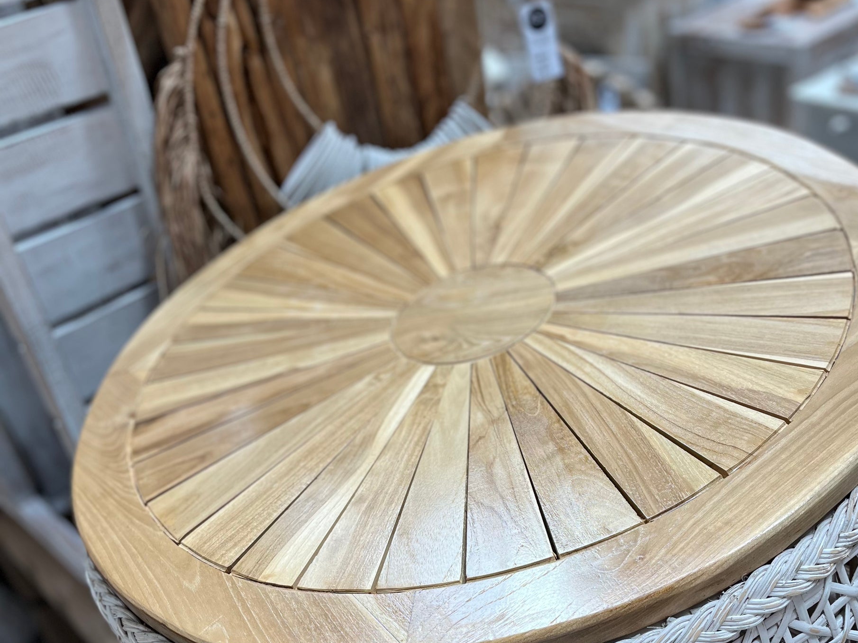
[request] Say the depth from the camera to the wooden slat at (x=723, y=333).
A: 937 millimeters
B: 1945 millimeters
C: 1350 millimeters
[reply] A
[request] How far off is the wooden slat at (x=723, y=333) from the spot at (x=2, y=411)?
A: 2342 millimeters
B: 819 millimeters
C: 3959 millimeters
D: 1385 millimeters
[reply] B
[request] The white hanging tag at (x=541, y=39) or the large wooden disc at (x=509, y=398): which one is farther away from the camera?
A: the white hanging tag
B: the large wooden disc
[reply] A
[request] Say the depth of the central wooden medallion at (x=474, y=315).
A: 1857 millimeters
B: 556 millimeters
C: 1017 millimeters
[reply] C
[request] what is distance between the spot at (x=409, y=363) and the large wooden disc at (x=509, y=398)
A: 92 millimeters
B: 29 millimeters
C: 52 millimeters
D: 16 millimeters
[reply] A
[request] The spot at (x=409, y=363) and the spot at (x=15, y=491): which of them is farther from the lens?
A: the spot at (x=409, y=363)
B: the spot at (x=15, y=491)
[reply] B
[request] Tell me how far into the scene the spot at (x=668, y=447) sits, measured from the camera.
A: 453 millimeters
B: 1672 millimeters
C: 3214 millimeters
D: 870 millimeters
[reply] D
